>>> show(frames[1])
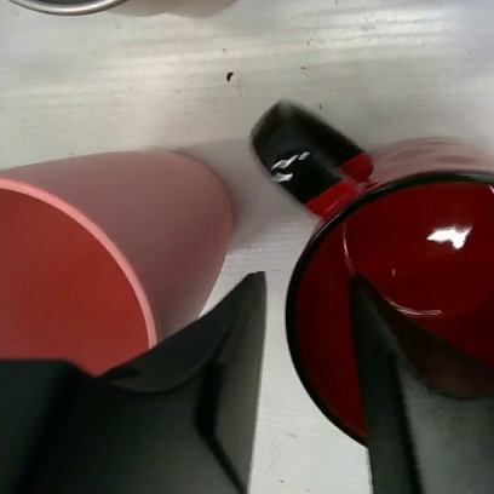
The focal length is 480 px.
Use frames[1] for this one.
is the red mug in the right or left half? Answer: Right.
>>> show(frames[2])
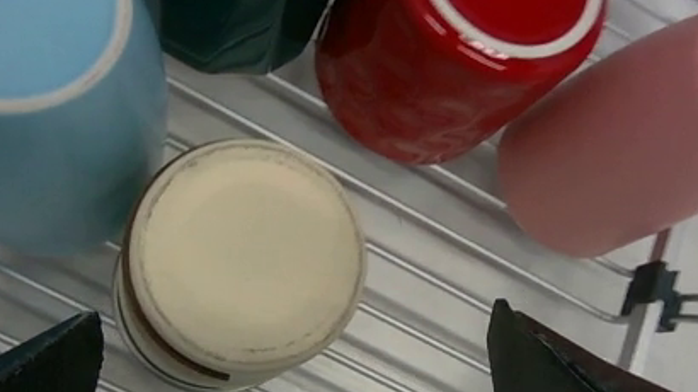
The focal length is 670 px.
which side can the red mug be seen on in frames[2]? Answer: Right.
